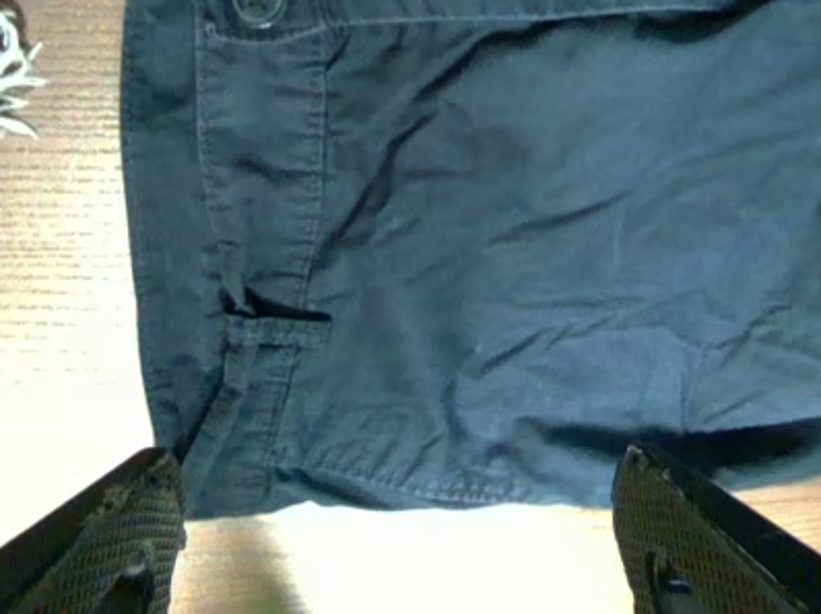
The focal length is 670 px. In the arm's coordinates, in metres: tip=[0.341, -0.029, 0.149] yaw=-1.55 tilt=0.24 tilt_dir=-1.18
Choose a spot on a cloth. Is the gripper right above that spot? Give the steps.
Cloth: pixel (586, 137)
Where the gripper would land: (300, 181)
Offset right in the image: about 0.106 m
Offset up in the image: about 0.013 m
Image right, in the arm's axes = (cos(yaw), sin(yaw)) = (cos(-1.55), sin(-1.55)) = (0.021, -1.000)
Image up, in the arm's axes = (-sin(yaw), cos(yaw)) = (1.000, 0.021)
Move = offset right * image right + offset up * image up = 0.106 * (0.021, -1.000) + 0.013 * (1.000, 0.021) = (0.015, -0.106) m
Goal = tip + move = (0.341, -0.029) + (0.015, -0.106) = (0.356, -0.135) m
Distance to move = sqrt(0.015^2 + (-0.106)^2) = 0.107 m
Lined up (within 0.02 m)? 0.107 >= 0.02, so no
